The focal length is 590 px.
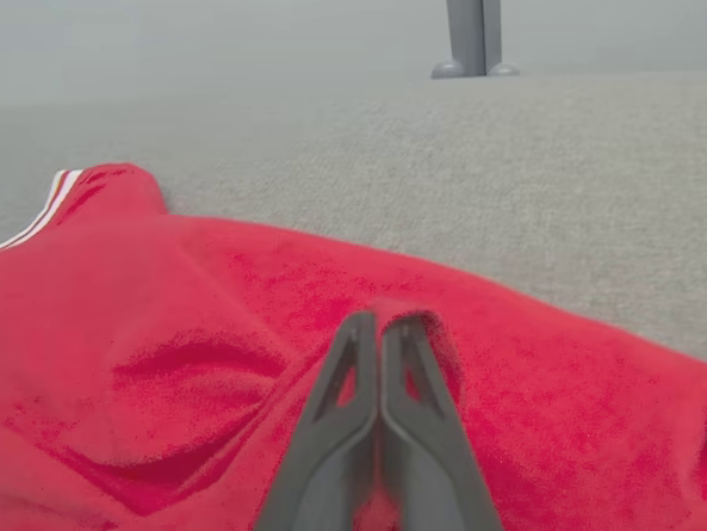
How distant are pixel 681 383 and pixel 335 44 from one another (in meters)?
0.65

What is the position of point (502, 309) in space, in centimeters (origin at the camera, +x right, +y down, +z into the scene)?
(4.1, 1.2, 16.2)

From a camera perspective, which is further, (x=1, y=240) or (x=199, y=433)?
(x=1, y=240)

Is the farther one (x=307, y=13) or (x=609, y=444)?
(x=307, y=13)

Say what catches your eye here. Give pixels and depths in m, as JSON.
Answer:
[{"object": "garment", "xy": [142, 333], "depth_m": 0.176}]

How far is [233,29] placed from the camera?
2.401 feet

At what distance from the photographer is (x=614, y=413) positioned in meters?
0.14

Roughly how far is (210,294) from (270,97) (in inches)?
9.99

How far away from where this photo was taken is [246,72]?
76.9 cm

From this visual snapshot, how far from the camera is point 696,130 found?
0.28 metres

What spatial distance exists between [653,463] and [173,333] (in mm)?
129

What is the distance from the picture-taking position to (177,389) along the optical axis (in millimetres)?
168

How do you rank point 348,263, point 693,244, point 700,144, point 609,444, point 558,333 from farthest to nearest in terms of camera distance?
point 700,144 > point 693,244 > point 348,263 > point 558,333 > point 609,444

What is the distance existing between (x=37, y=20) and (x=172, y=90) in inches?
8.03

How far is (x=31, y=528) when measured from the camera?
16.5 centimetres

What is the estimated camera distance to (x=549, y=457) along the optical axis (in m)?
0.13

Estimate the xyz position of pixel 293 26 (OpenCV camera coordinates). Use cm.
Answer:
(-7.3, -28.5, 70.6)

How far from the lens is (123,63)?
0.82m
